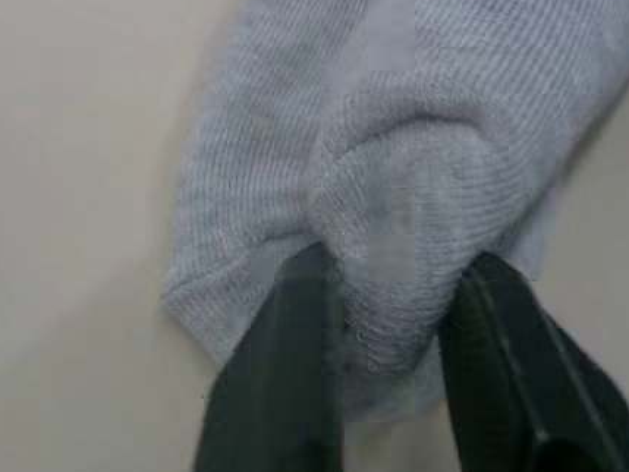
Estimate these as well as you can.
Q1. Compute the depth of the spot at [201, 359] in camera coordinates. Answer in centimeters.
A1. roughly 9.9 cm

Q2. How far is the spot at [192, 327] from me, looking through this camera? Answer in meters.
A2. roughly 0.100 m

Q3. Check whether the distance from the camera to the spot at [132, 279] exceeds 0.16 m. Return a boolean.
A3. false

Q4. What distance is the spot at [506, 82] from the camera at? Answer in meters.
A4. roughly 0.083 m

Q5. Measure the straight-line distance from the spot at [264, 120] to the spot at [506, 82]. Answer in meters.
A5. roughly 0.046 m

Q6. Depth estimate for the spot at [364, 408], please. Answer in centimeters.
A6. roughly 9.4 cm

